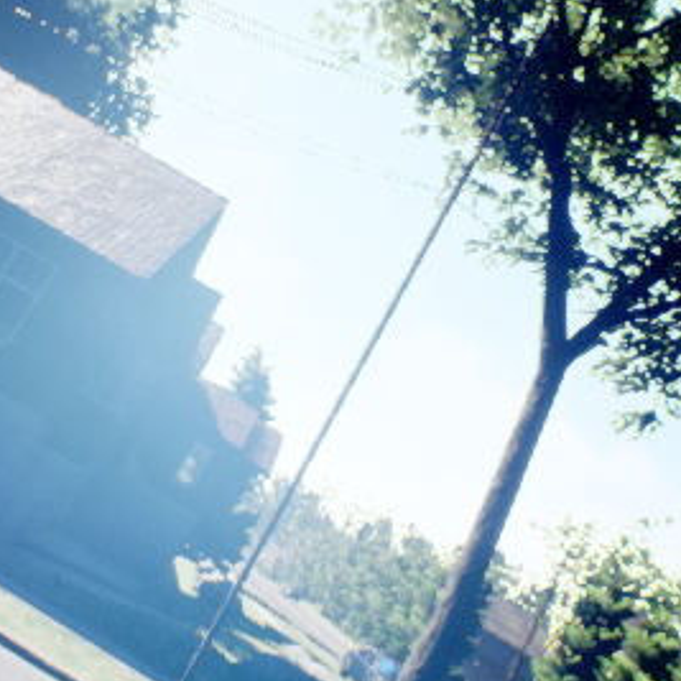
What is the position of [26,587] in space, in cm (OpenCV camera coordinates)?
(-499, 389, 1235)

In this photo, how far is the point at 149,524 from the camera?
115 ft

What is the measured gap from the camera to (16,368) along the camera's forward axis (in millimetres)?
15930

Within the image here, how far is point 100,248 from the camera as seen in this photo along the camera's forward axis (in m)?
16.7

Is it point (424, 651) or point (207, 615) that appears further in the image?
point (207, 615)

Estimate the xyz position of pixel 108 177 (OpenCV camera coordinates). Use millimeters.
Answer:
(-5978, -4165, 19934)

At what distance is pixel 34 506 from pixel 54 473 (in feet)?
3.76

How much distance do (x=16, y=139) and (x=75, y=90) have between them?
2125 centimetres

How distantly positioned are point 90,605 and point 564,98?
13.5 m

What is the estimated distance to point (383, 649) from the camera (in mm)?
74269

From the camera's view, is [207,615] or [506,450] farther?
[207,615]

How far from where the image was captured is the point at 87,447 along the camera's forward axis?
18865 millimetres

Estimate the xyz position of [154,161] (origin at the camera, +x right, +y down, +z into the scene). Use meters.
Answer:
(-5.39, -5.09, 22.47)

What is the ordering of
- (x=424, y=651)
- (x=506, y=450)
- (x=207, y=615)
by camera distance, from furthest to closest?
1. (x=207, y=615)
2. (x=506, y=450)
3. (x=424, y=651)

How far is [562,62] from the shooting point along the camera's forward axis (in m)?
18.5

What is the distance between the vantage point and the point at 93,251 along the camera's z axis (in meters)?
16.5

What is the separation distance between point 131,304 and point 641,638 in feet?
110

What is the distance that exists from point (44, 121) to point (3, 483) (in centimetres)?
973

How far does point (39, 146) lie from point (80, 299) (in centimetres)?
524

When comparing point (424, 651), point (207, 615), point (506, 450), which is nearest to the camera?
point (424, 651)

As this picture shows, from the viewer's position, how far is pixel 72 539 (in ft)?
109

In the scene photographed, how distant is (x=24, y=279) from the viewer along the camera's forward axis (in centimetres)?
2311
